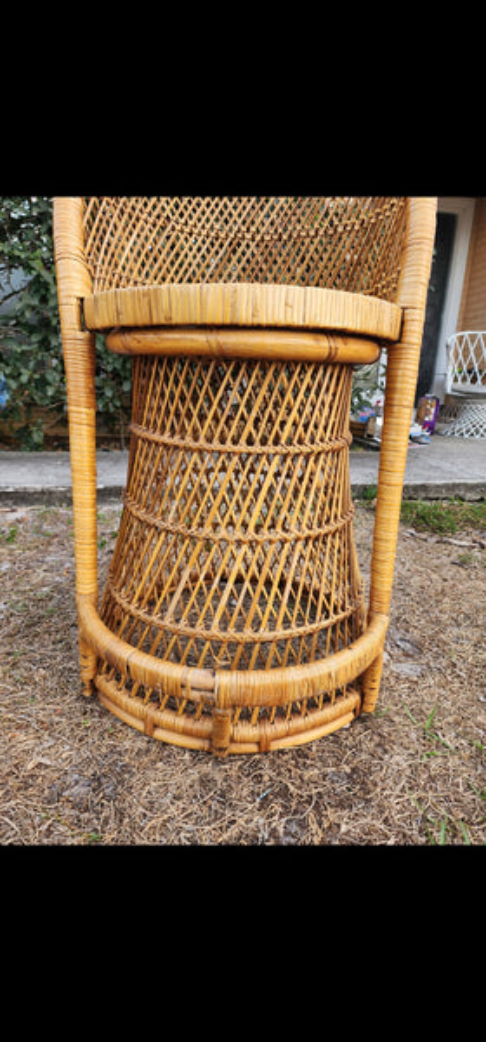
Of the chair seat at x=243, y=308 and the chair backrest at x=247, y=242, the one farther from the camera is the chair backrest.
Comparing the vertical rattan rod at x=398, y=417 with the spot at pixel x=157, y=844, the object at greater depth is the vertical rattan rod at x=398, y=417.
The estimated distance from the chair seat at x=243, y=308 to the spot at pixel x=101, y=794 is 671 millimeters.
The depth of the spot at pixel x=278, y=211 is 1226 millimeters.
